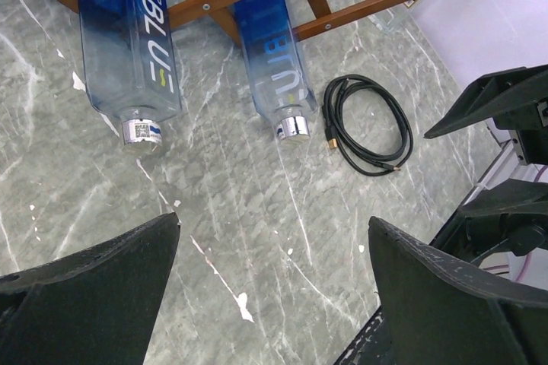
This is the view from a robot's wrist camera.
Side of the blue bottle at column 129, row 57 with respect to the end effector: left or right?
I'd say left.
How far does the hand need to go straight ahead to be even with the blue bottle at column 129, row 57?
That'd be 16.7 centimeters.
